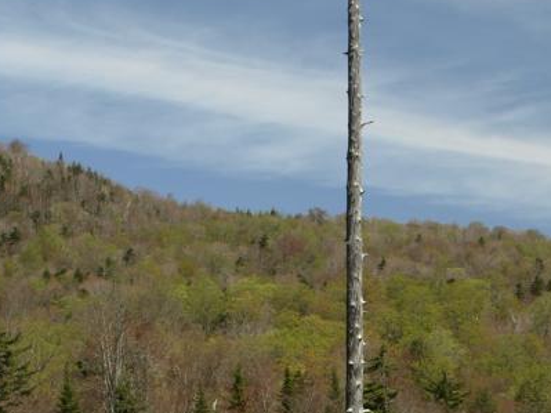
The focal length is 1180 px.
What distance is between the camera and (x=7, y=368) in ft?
258

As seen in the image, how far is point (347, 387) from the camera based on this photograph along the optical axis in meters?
15.6

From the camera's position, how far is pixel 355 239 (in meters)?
15.8

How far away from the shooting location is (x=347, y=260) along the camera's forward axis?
15.9m
